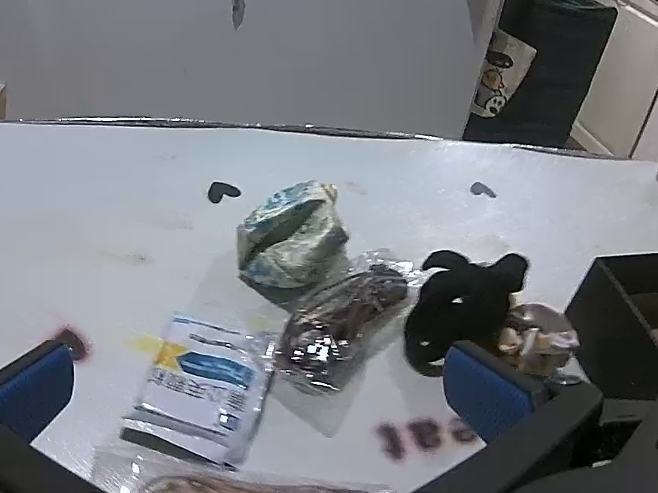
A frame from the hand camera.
Input: After turning the image a quarter turn clockwise, would the black scrunchie sit above or below the green patterned pouch? Answer in JSON.
Output: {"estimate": "below"}
Input: If you trim the photo inward from its left edge, which gets cut off first, the black scrunchie or the green patterned pouch? Answer in JSON.
Output: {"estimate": "the green patterned pouch"}
